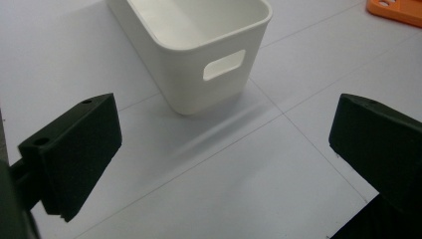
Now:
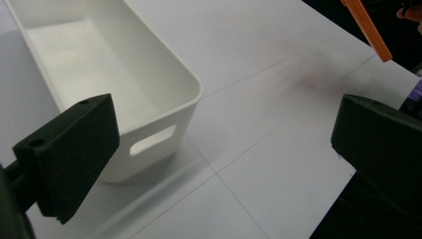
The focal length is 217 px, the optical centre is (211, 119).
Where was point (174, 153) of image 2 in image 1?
[240, 94]
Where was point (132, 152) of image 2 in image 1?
[205, 77]
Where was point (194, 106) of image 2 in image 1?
[264, 27]
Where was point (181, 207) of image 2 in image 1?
[248, 141]
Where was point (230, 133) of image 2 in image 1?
[297, 77]
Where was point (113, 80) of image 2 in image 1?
[181, 31]
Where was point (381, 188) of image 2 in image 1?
on the gripper
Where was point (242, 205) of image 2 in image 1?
[311, 144]
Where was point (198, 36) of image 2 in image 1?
out of view
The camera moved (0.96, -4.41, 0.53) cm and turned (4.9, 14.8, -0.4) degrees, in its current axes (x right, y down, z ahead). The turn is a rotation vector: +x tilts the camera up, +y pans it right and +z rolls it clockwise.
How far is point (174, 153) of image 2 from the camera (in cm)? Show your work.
Same point in image 1: (240, 94)
Lens distortion: small
With the camera's turn undone = (240, 94) rotated by (-4.9, -14.8, 0.4) degrees = (184, 113)
Shift in y = 113 - 153 = -40 px
Pixels from centre = 113 - 119 = -6 px
Depth = (focal length * move down - pixels from centre * move ahead) / shift = (217 * (-4.41) - (-6) * 0.53) / (-40) = (-956.97 - (-3.18)) / (-40) = -953.79 / (-40) = 23.8 cm
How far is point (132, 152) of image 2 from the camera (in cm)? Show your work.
Same point in image 1: (205, 77)
Lens distortion: small
With the camera's turn undone = (205, 77) rotated by (-4.9, -14.8, 0.4) degrees = (148, 95)
Shift in y = 95 - 152 = -57 px
Pixels from centre = 95 - 119 = -24 px
Depth = (focal length * move down - pixels from centre * move ahead) / shift = (217 * (-4.41) - (-24) * 0.53) / (-57) = (-956.97 - (-12.72)) / (-57) = -944.25 / (-57) = 16.6 cm
